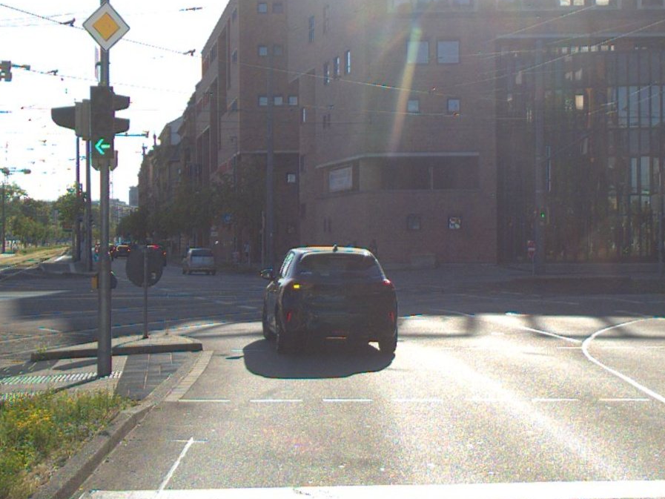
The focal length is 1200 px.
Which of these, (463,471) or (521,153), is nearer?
(463,471)

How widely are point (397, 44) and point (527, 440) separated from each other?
62.7m

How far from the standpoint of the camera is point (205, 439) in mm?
9089

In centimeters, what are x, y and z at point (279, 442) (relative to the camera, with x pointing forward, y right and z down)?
(902, -40, 138)

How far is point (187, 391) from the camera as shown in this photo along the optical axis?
12055mm

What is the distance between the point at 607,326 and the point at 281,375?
32.5 ft

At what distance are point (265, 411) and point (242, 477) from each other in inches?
116

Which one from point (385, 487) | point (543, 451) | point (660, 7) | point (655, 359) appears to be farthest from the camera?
point (660, 7)

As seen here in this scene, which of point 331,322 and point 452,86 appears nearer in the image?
point 331,322

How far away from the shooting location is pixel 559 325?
22002 mm

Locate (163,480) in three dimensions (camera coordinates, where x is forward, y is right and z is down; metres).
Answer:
(7.64, -1.07, 1.40)

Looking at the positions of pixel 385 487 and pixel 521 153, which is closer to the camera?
pixel 385 487

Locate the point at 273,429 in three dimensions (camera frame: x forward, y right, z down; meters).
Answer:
(9.73, -0.48, 1.39)

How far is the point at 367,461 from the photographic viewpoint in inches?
324

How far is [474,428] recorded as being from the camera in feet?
32.4

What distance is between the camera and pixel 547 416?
419 inches

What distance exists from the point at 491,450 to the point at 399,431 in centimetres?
107

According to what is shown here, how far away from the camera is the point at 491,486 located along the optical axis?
25.1ft

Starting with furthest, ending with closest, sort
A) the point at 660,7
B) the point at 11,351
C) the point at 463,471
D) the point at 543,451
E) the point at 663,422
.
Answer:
the point at 660,7, the point at 11,351, the point at 663,422, the point at 543,451, the point at 463,471

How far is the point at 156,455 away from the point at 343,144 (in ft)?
221

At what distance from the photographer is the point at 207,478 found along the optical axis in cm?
770

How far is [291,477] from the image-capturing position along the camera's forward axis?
7828 mm

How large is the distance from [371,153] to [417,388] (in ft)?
192
